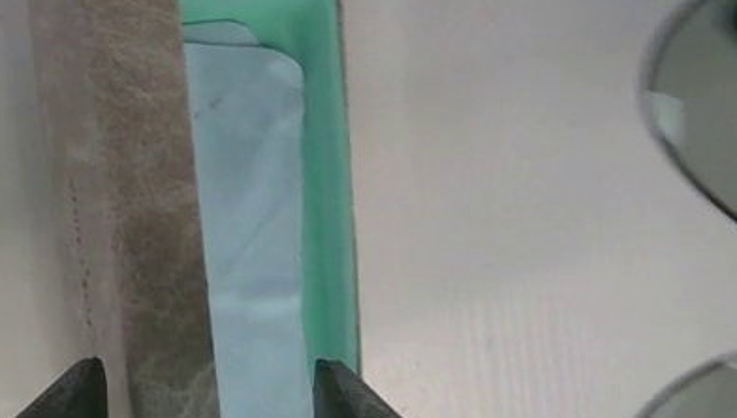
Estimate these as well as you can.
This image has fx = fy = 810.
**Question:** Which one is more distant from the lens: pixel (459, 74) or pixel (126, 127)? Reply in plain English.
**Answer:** Pixel (459, 74) lies farther out.

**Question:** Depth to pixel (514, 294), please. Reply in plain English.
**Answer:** Looks like 28.0 cm.

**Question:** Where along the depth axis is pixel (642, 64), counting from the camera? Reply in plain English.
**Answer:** About 29.5 cm from the camera.

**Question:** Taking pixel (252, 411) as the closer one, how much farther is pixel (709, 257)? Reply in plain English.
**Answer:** Close to 7.6 cm.

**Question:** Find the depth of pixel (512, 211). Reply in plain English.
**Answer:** It's about 27.6 cm away.

